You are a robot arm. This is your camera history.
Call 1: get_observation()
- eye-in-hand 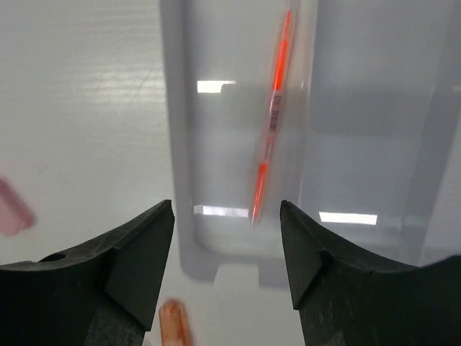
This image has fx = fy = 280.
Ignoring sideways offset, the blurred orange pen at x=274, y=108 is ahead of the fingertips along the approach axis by 7.5 cm.
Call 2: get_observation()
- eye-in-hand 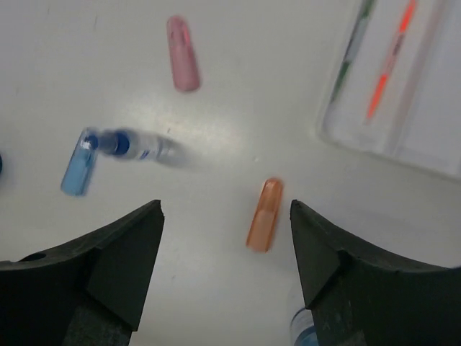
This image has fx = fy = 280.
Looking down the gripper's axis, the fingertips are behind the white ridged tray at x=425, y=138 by 14.5 cm.
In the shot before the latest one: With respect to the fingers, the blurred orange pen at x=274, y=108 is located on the right.
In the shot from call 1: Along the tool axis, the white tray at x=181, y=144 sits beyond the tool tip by 7.0 cm.
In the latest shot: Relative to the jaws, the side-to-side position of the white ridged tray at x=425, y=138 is 21.2 cm right.
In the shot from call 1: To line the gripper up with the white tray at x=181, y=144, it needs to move 3.6 cm left.
